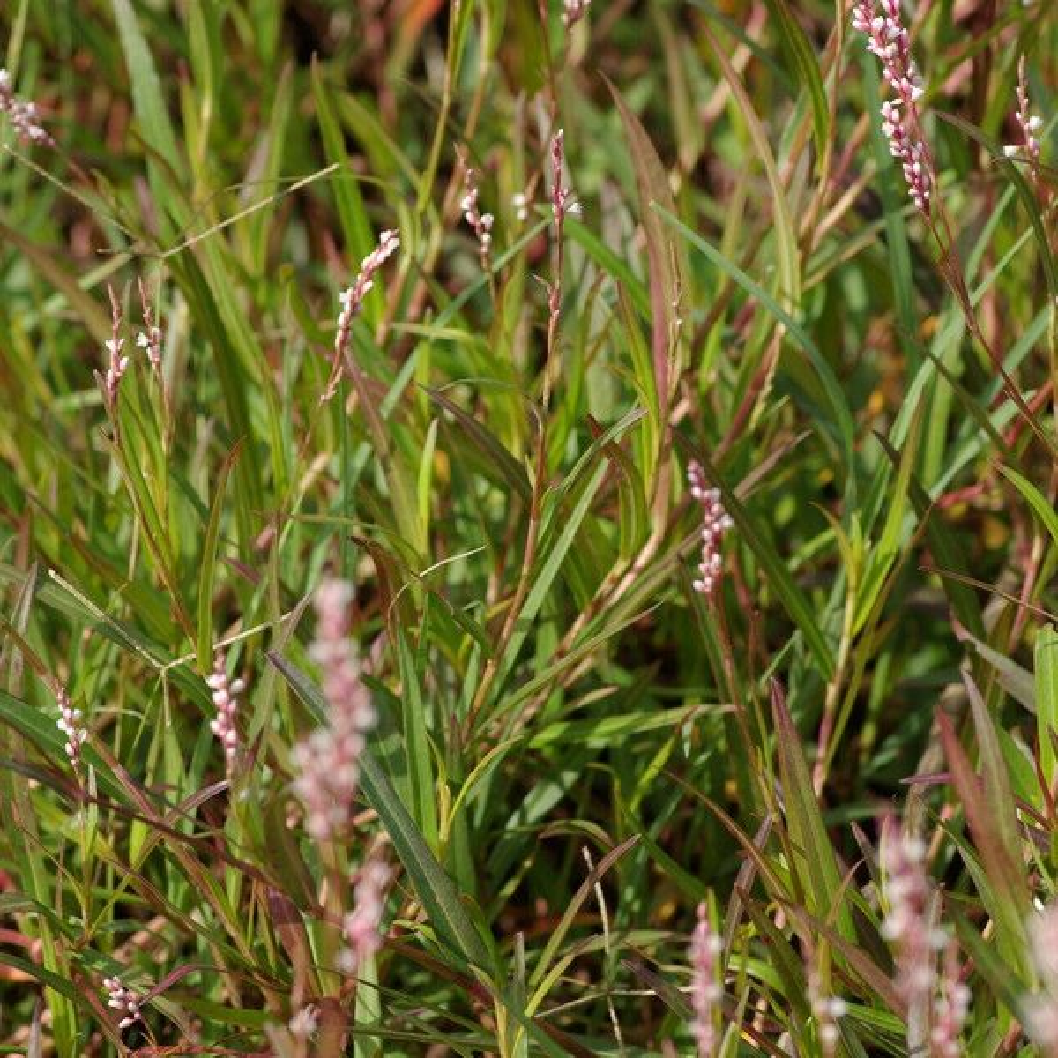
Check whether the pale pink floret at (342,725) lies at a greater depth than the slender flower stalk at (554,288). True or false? false
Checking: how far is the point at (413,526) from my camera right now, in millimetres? about 614 millimetres
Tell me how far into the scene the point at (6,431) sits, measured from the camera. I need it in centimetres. about 70.3 centimetres
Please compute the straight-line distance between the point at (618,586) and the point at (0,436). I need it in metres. about 0.190 metres
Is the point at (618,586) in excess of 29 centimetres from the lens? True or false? true
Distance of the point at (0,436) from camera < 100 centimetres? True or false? true
